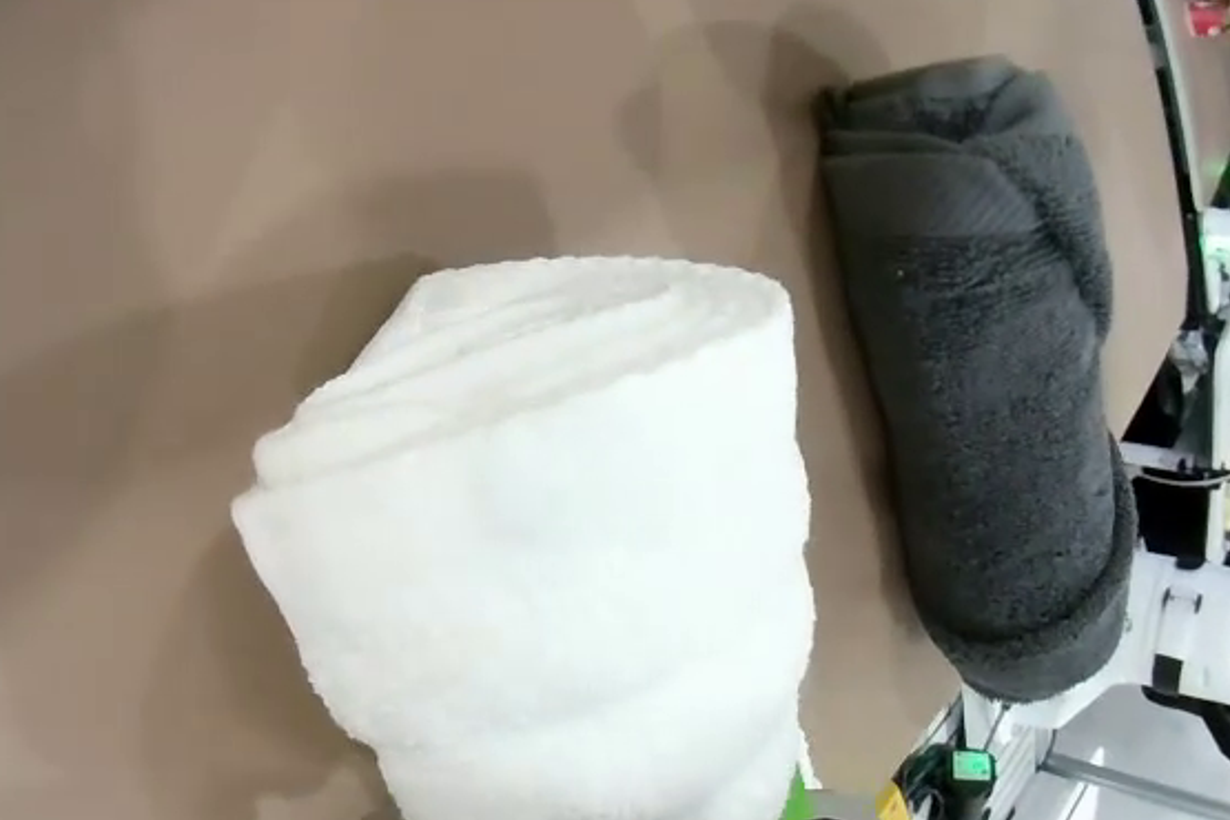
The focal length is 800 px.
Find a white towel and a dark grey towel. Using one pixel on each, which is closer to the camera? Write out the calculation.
White towel: pixel (524, 533), depth ≈ 8.5 cm
Dark grey towel: pixel (960, 193), depth ≈ 16.6 cm
Compare the depths: 8.5 < 16.6
Closer: white towel
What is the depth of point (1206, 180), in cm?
118.8
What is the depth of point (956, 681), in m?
0.317
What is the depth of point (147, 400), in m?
0.117
